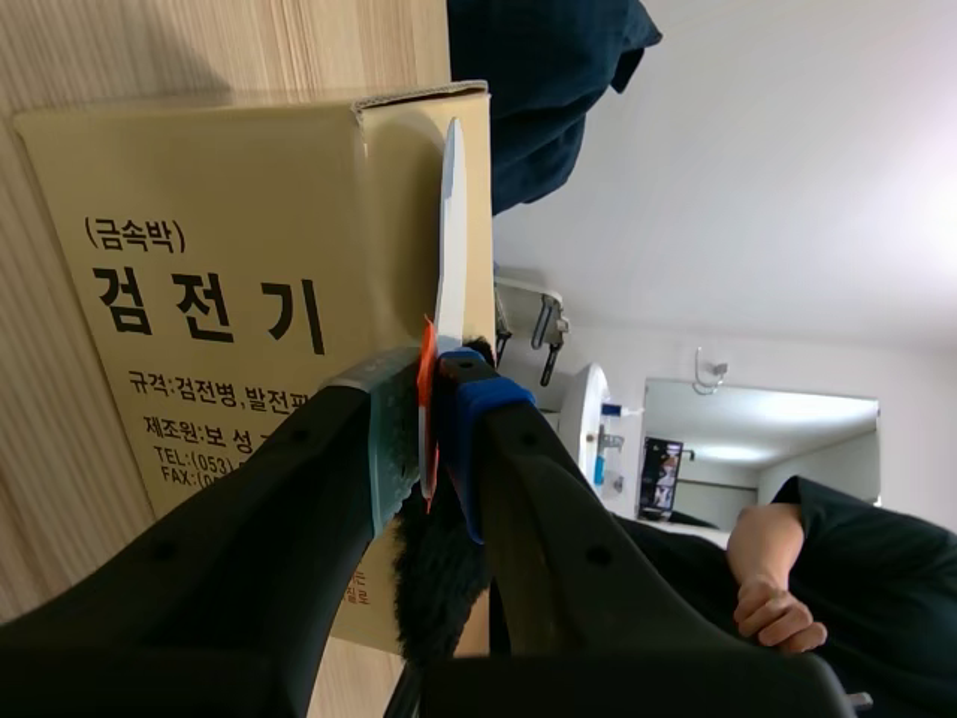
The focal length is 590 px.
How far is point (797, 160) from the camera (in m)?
1.33
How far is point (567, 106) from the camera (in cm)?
53.0
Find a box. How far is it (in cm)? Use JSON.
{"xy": [250, 238], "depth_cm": 14.1}
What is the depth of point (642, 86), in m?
1.21
